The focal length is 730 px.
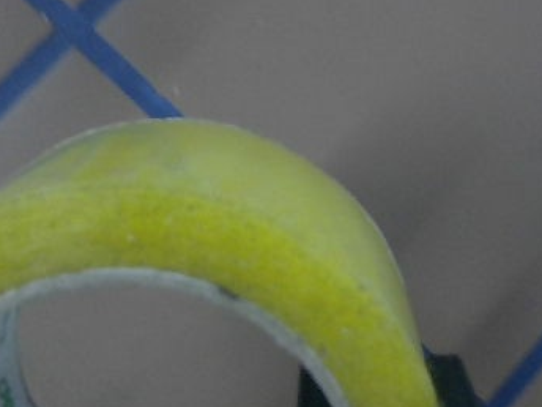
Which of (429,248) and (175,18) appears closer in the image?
(175,18)

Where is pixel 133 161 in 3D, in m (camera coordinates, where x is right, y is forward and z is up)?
(-0.023, 0.127, 0.007)

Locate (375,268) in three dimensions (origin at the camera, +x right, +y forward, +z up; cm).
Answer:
(1.9, 13.6, -1.2)

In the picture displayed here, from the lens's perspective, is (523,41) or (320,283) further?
(523,41)

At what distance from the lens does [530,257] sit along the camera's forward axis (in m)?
0.315

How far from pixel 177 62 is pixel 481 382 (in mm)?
188

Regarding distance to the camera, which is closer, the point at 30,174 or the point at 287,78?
the point at 30,174

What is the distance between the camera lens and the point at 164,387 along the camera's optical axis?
1.002ft

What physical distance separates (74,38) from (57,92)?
2.2 cm

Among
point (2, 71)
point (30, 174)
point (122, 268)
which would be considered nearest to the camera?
point (122, 268)

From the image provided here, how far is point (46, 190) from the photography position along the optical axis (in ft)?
0.383

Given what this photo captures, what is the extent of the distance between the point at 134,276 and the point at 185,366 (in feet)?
0.645

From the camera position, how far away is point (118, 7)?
11.25 inches

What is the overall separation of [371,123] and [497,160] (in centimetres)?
5.8

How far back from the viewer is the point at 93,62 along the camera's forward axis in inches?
11.29

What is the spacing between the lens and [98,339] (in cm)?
30.0

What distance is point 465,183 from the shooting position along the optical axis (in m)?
0.308

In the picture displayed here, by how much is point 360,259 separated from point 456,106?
0.625 ft

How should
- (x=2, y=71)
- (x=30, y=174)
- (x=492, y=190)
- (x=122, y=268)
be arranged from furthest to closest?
1. (x=492, y=190)
2. (x=2, y=71)
3. (x=30, y=174)
4. (x=122, y=268)

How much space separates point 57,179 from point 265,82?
0.182m

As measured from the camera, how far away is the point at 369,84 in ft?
0.983

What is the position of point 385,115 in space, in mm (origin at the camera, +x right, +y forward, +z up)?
(48, 302, 37)

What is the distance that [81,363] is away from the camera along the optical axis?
0.301m
